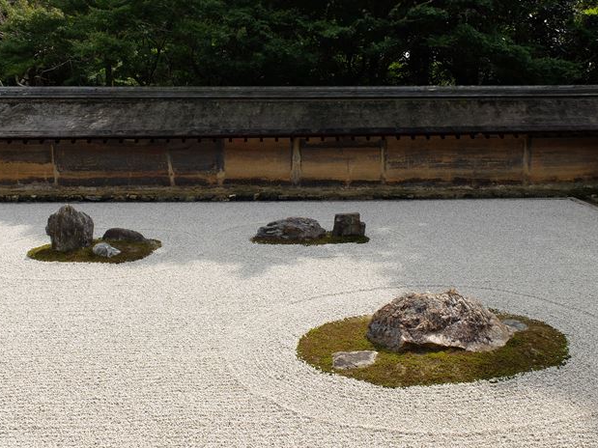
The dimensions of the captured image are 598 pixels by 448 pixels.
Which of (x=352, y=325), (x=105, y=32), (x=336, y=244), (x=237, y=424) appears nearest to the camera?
(x=237, y=424)

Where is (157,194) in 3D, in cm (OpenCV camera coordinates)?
(-454, -95, 1823)

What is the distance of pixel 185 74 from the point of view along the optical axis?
2835cm

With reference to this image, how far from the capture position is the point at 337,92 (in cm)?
1922

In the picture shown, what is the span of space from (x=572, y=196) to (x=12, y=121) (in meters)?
18.0

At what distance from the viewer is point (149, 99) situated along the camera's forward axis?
62.9 feet

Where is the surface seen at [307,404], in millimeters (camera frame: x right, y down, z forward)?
(86, 1775, 5590)

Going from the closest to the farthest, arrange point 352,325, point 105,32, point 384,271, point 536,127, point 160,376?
1. point 160,376
2. point 352,325
3. point 384,271
4. point 536,127
5. point 105,32

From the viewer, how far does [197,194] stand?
1816cm

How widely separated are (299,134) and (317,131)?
0.55 m

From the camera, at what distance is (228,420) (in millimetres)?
5329

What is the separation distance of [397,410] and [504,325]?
2291 mm

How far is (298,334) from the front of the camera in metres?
7.36

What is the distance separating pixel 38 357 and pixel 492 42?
72.6 ft

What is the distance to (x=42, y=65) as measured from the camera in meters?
27.2

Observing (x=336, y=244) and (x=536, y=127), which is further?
(x=536, y=127)

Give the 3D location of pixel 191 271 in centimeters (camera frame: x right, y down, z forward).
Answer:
(-195, 87, 1029)

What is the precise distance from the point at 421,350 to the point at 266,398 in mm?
1929

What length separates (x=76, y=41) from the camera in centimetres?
2472

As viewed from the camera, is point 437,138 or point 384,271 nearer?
point 384,271

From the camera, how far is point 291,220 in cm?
1277

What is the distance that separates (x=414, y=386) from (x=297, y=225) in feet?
23.0
